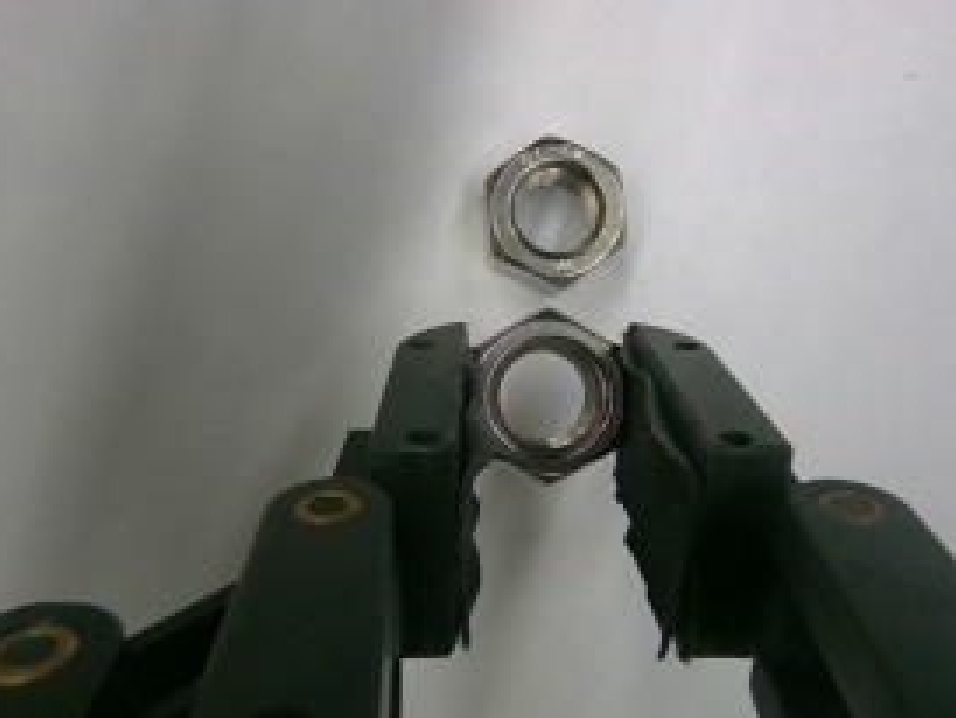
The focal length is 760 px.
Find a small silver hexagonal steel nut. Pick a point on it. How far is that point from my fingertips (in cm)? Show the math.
Where the fingertips would meet: at (566, 464), depth ≈ 11.2 cm
Small silver hexagonal steel nut: at (555, 162), depth ≈ 11.7 cm
Ahead = object depth - fingertip depth = 11.7 - 11.2 = 0.5 cm
Right of the fingertips ≈ -0.1 cm
Down from the fingertips ≈ -4.6 cm
Total distance = sqrt(ahead^2 + right^2 + down^2) = sqrt(0.5^2 + (-0.1)^2 + (-4.6)^2) = 4.6 cm
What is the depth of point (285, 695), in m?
0.06
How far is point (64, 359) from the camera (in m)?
0.12
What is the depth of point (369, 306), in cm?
12.4
